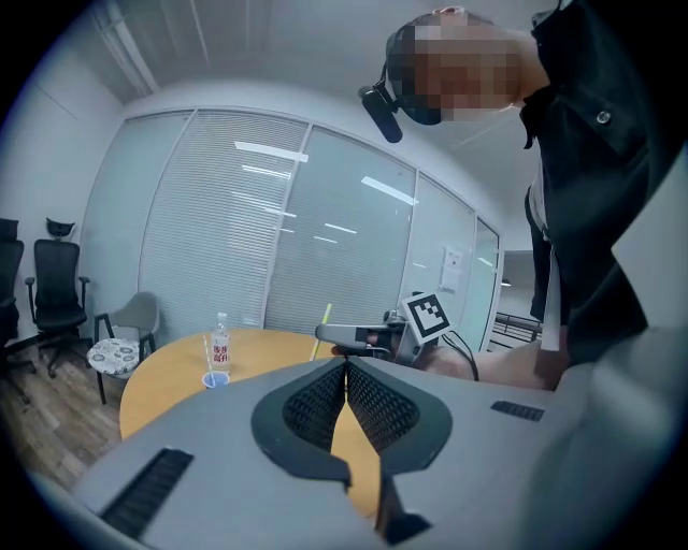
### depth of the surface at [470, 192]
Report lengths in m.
1.710 m

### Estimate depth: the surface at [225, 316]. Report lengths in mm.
452 mm

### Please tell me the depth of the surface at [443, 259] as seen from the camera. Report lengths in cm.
155.3 cm

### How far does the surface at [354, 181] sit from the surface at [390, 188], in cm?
35.0 cm

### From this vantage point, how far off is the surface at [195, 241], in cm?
89.9 cm

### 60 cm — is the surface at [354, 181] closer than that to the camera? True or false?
false

